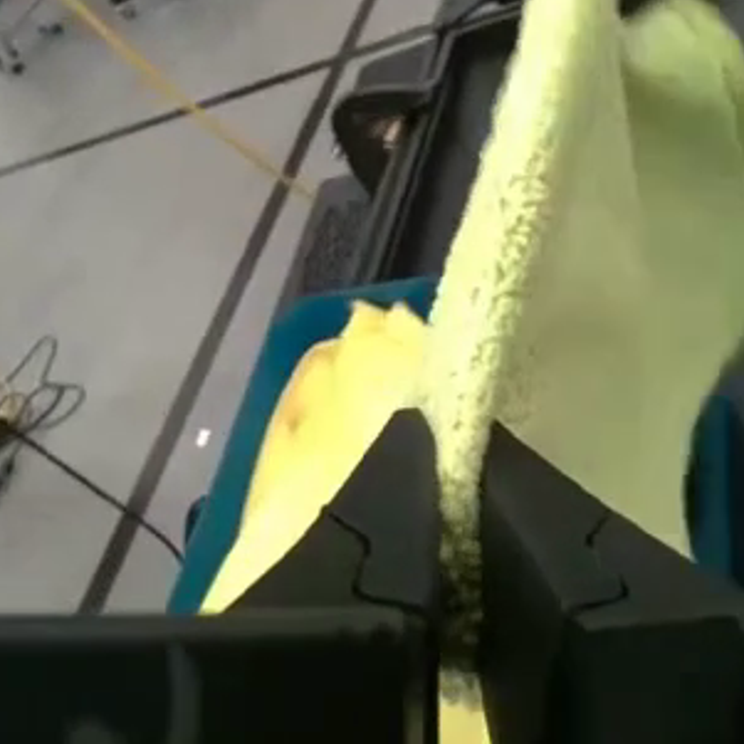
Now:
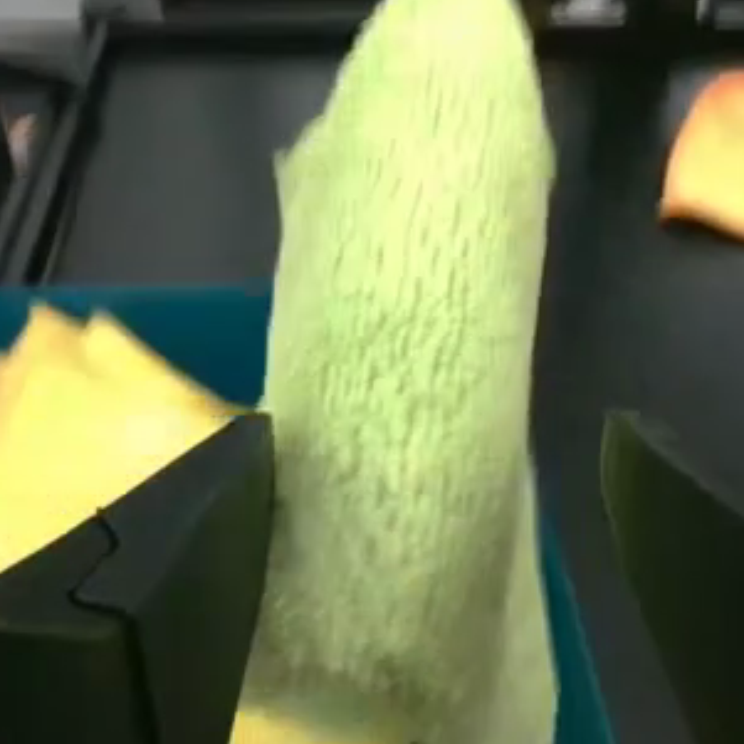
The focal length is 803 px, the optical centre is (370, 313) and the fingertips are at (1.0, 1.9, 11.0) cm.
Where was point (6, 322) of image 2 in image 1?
[338, 316]
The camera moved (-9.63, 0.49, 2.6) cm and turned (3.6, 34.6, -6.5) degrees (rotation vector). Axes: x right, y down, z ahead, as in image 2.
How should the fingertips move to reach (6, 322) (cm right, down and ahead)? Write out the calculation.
Match in image 1: (338, 316)
Lens distortion: small
Corrected for the turn = (338, 316) rotated by (-3.6, -34.6, 6.5) degrees = (-236, 338)
Shift in x = -236 - 6 = -242 px
Pixels from centre = -236 - 370 = -606 px
Depth = (focal length · move right - pixels from centre · move ahead) / shift = (803 · (-9.63) - (-606) · 2.6) / (-242) = (-7732.89 - (-1575.6)) / (-242) = -6157.29 / (-242) = 25.4 cm
Right of the camera = (x - centre x) · depth / focal length = (6 - 370) · 25.4 / 803 = -11.5 cm
Down from the camera = (y - centre y) · depth / focal length = (322 - 313) · 25.4 / 803 = 0.3 cm
From the fingertips = (right, down, depth) - fingertips = (-11.5, 0.3, 25.4) - (1.0, 1.9, 11.0) = (-12.5, -1.6, 14.4) cm
If I closed now, would that point be between the fingertips? no
